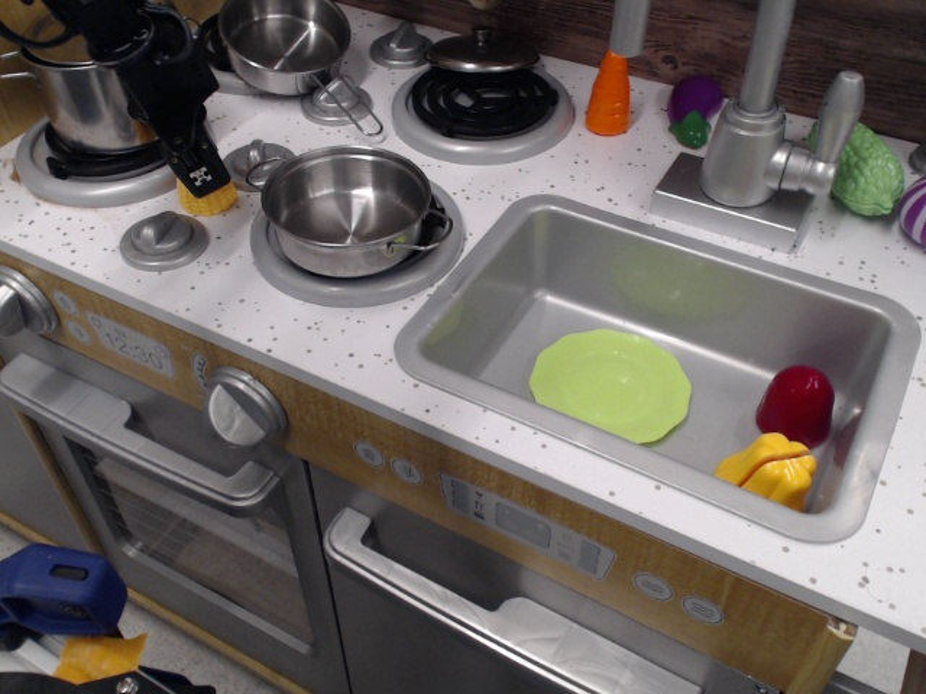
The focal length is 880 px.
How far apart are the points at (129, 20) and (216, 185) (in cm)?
11.6
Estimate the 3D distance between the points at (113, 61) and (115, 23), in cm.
1.9
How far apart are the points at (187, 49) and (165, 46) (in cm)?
1.2
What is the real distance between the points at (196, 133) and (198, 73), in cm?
3.6
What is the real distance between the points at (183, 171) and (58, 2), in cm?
10.9
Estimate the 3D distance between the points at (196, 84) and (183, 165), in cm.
4.8
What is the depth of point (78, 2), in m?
0.45
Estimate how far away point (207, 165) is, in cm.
52.9
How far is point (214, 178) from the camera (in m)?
0.55
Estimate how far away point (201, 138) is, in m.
0.52
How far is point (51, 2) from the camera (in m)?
0.45
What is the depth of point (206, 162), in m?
0.53
